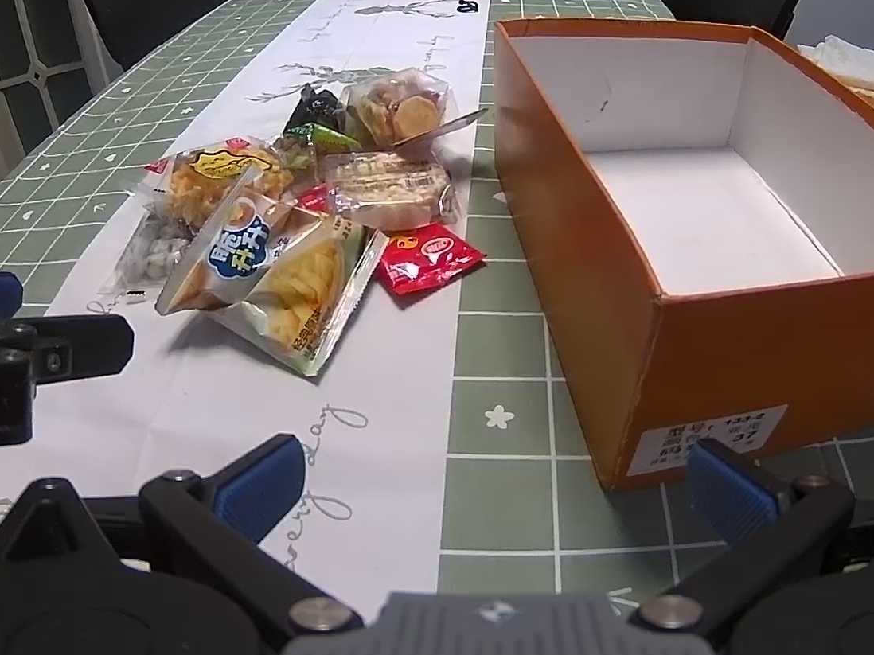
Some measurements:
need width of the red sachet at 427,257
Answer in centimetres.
6.0
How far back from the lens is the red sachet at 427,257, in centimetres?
36.0
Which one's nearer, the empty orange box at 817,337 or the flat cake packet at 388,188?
empty orange box
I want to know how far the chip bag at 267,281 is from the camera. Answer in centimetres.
30.7
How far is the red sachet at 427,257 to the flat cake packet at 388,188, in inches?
2.3
